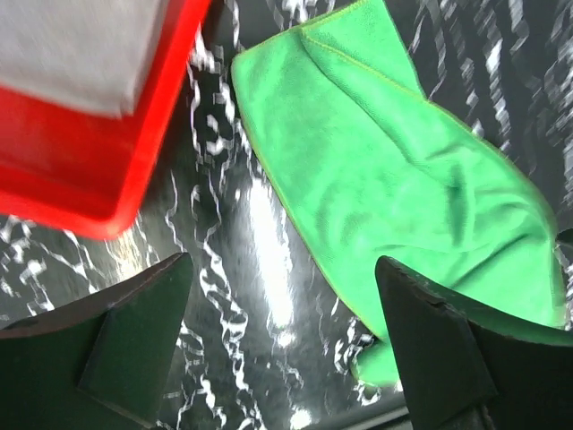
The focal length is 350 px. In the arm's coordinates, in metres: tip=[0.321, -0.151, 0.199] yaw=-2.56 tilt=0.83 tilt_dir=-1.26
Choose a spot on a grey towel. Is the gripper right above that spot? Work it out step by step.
Grey towel: pixel (76, 54)
Going straight down, the gripper lands at: (229, 223)
Gap right in the image ~ -0.117 m
Gap up in the image ~ 0.130 m
Image right, in the arm's axes = (cos(yaw), sin(yaw)) = (cos(-2.56), sin(-2.56)) = (-0.836, -0.549)
Image up, in the arm's axes = (-sin(yaw), cos(yaw)) = (0.549, -0.836)
Move = gap right * image right + gap up * image up = -0.117 * (-0.836, -0.549) + 0.130 * (0.549, -0.836) = (0.169, -0.044) m
Goal = tip + move = (0.321, -0.151) + (0.169, -0.044) = (0.490, -0.195) m
Length of the move = sqrt(0.169**2 + (-0.044)**2) = 0.175 m
Lined up (within 0.02 m)? 0.175 >= 0.02, so no
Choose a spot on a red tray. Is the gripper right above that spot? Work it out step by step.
Red tray: pixel (76, 169)
Going straight down, the gripper lands at: (229, 223)
Gap right in the image ~ -0.126 m
Gap up in the image ~ 0.046 m
Image right, in the arm's axes = (cos(yaw), sin(yaw)) = (cos(-2.56), sin(-2.56)) = (-0.836, -0.549)
Image up, in the arm's axes = (-sin(yaw), cos(yaw)) = (0.549, -0.836)
Move = gap right * image right + gap up * image up = -0.126 * (-0.836, -0.549) + 0.046 * (0.549, -0.836) = (0.131, 0.031) m
Goal = tip + move = (0.321, -0.151) + (0.131, 0.031) = (0.452, -0.120) m
Length of the move = sqrt(0.131**2 + 0.031**2) = 0.135 m
Lined up (within 0.02 m)? 0.135 >= 0.02, so no
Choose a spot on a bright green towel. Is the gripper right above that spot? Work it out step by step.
Bright green towel: pixel (377, 174)
Going straight down, the gripper lands at: (229, 223)
Gap right in the image ~ 0.149 m
Gap up in the image ~ 0.049 m
Image right, in the arm's axes = (cos(yaw), sin(yaw)) = (cos(-2.56), sin(-2.56)) = (-0.836, -0.549)
Image up, in the arm's axes = (-sin(yaw), cos(yaw)) = (0.549, -0.836)
Move = gap right * image right + gap up * image up = 0.149 * (-0.836, -0.549) + 0.049 * (0.549, -0.836) = (-0.098, -0.123) m
Goal = tip + move = (0.321, -0.151) + (-0.098, -0.123) = (0.223, -0.274) m
Length of the move = sqrt((-0.098)**2 + (-0.123)**2) = 0.157 m
Lined up (within 0.02 m)? 0.157 >= 0.02, so no
